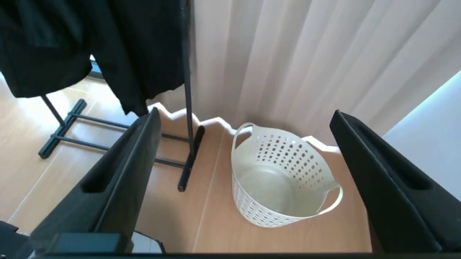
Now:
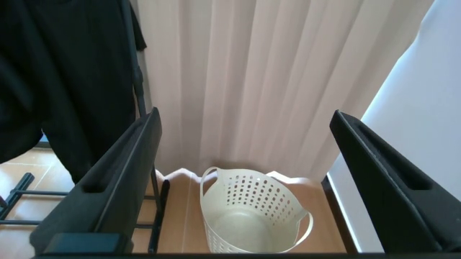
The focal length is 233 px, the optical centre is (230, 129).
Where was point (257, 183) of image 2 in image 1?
[291, 146]
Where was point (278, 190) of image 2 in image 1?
[312, 157]
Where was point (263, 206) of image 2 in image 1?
[292, 168]
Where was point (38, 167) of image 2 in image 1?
[90, 96]
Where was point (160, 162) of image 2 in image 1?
[197, 108]
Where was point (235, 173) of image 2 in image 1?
[271, 132]
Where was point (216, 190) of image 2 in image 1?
[248, 145]
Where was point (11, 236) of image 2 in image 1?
[68, 151]
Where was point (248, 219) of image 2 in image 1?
[274, 176]
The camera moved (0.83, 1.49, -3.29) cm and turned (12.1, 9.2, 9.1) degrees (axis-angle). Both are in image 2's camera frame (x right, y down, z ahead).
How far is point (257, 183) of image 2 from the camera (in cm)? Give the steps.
In image 1: (291, 146)
Lens distortion: small
Corrected for the turn = (291, 146) rotated by (-12.1, -9.2, -9.1) degrees = (260, 188)
Parallax in y = 188 - 183 = 5 px, too small to triangulate
Depth by eye ≈ 112.0 cm
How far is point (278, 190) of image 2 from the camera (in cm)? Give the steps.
In image 1: (312, 157)
Lens distortion: small
Corrected for the turn = (312, 157) rotated by (-12.1, -9.2, -9.1) degrees = (282, 196)
Parallax in y = 196 - 190 = 6 px, too small to triangulate
Depth by eye ≈ 106.3 cm
